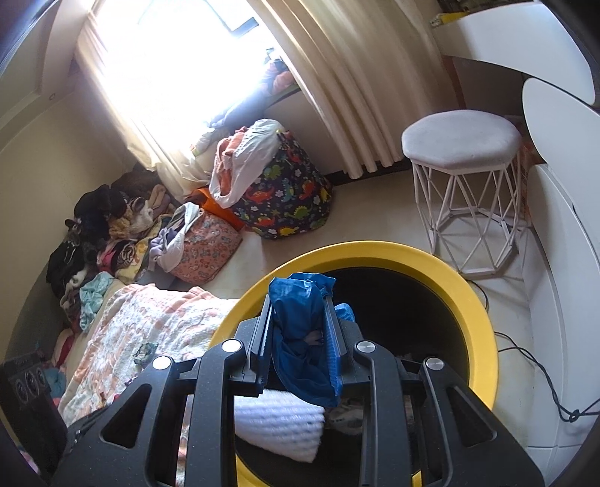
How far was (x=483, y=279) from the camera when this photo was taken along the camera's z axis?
566 millimetres

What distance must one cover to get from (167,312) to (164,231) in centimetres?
122.6

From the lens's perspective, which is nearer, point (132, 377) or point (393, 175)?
point (132, 377)

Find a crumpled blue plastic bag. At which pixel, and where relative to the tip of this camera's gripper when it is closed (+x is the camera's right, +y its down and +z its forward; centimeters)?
(300, 337), offset (0.0, 0.8, -2.4)

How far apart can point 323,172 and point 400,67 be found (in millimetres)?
780

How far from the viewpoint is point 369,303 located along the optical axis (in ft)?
0.817

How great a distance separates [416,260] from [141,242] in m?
1.844

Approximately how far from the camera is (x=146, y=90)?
1.160 metres

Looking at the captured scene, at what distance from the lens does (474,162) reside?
34.9cm

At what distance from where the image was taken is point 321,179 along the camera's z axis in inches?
48.28

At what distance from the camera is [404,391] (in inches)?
2.46

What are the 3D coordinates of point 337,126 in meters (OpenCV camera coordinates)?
(0.181, -0.552, 0.957)

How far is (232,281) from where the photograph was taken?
1305mm

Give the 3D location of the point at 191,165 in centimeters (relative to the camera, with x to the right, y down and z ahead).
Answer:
(-80.3, -60.4, 153.1)

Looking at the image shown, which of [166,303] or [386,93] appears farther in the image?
[386,93]

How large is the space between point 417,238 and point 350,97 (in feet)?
2.227

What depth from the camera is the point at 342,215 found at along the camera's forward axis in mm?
1179
